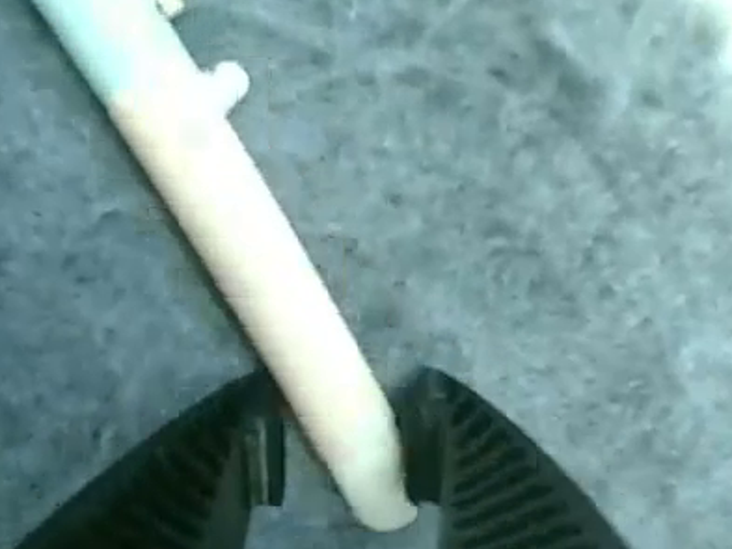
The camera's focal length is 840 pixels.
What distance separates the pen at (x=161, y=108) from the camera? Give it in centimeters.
Maybe 10.4cm.
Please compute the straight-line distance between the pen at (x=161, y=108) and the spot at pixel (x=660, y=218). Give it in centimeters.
Straight line: 6.9cm.
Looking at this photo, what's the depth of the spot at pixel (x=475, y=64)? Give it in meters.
Its depth is about 0.109m.
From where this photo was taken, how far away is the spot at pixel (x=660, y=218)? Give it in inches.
About 4.6in.
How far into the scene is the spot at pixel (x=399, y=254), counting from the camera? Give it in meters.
I'd say 0.118m.
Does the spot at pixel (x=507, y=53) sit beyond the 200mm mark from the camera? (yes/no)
no
